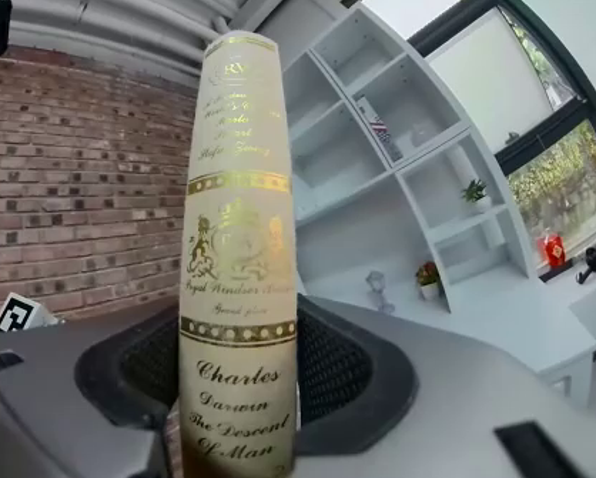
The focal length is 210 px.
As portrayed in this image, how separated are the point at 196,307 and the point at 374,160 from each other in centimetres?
103.4

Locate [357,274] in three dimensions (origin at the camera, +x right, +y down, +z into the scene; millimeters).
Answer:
(303, 185, 1151)

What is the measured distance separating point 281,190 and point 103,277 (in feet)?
2.78

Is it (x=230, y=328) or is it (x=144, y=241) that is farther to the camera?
(x=144, y=241)

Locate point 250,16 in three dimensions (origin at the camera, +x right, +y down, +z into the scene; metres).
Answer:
(-0.247, -1.574, 1.013)

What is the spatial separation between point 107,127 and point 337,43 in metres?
1.17

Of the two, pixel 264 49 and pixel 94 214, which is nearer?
pixel 264 49

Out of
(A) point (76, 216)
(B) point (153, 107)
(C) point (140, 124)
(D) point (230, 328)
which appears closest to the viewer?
(D) point (230, 328)

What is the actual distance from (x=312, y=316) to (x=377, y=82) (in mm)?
886

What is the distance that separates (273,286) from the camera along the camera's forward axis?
7.8 centimetres

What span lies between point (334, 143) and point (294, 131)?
0.25 m

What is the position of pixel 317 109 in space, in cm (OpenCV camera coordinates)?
(12.8, -66.3, 101.1)

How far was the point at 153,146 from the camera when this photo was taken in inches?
33.96

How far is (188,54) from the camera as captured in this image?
913 millimetres

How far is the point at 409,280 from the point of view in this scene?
39.04 inches

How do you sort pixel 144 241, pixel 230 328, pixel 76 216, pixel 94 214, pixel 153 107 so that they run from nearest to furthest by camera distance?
pixel 230 328
pixel 76 216
pixel 94 214
pixel 144 241
pixel 153 107

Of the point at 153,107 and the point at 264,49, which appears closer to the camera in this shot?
the point at 264,49

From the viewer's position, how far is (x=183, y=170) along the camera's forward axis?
98.5 centimetres

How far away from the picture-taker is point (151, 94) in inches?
35.90

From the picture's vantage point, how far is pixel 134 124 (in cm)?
79.2

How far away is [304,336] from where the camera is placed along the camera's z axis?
0.09 meters

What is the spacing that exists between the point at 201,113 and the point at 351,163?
1.02 m

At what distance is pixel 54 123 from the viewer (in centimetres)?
45.1
